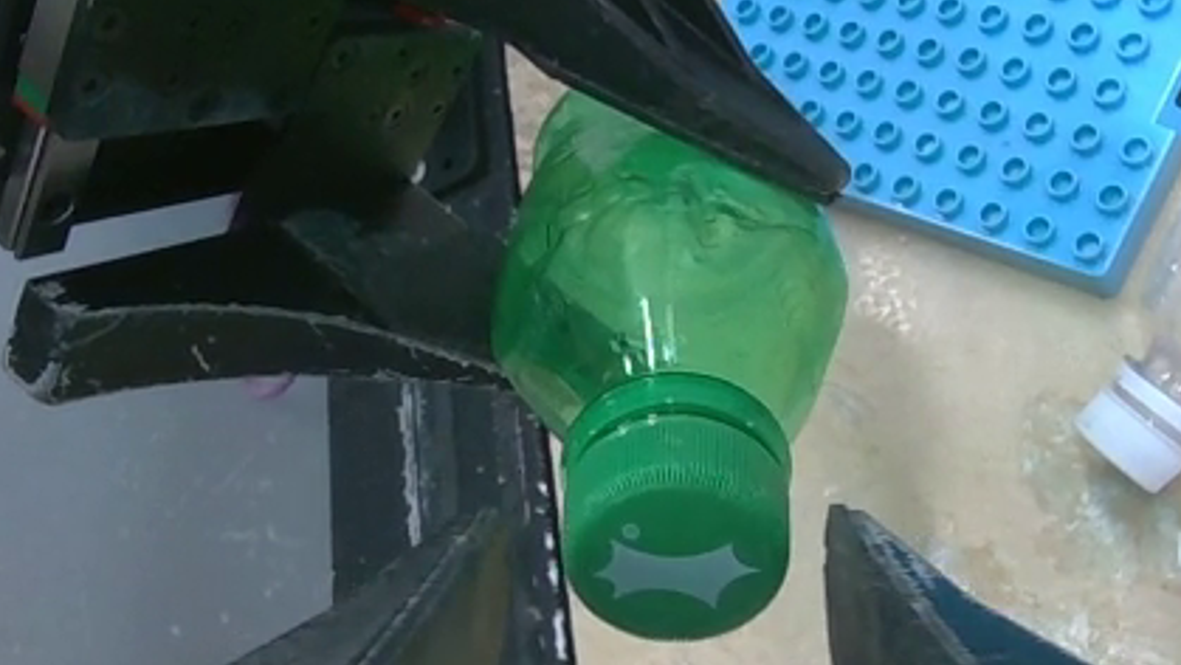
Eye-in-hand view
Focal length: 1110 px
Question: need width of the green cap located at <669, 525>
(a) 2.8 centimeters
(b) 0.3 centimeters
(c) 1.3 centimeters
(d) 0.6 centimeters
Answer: (a)

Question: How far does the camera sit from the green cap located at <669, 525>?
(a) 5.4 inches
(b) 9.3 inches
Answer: (a)

